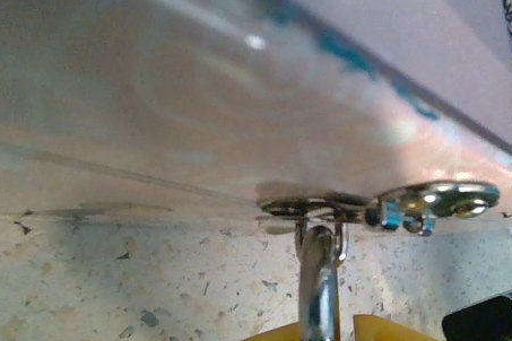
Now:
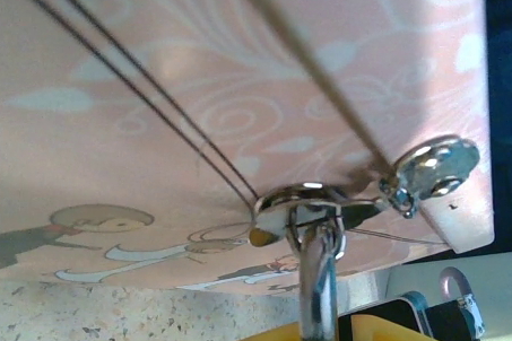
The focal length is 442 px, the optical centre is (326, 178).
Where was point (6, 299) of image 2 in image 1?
[195, 248]
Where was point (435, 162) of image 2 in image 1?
moved
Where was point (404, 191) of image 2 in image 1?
moved
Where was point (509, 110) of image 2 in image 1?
out of view
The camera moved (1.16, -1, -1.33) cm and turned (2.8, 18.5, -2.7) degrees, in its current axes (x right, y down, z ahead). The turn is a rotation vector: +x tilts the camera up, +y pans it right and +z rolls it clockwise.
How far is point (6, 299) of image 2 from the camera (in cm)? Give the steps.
In image 1: (195, 248)
Lens distortion: too large to triangulate
Depth ≈ 11.2 cm
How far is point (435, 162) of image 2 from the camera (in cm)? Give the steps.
In image 1: it moved, so can't triangulate
Depth ≈ 7.0 cm
